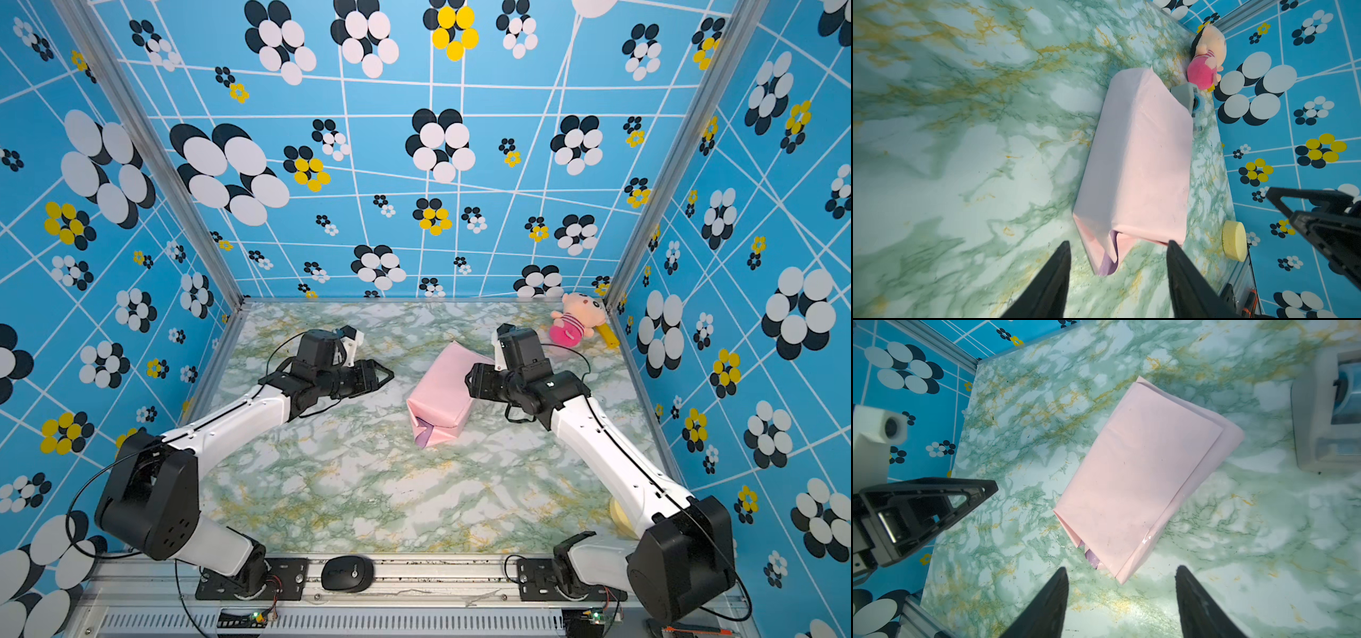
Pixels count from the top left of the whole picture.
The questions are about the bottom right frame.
### Give the up/down error between the gripper's forward axis and the grey tape dispenser at [1317, 421], measured in the wrist camera view. [inches]
Approximately 2.0 in up.

### If the gripper moves 7.1 in in the direction it points, is it still short of the grey tape dispenser at [1317, 421], or not?
no

### Relative to my fingertips, how far to the side is the grey tape dispenser at [1317, 421] in inches?
Probably 8.3 in right.

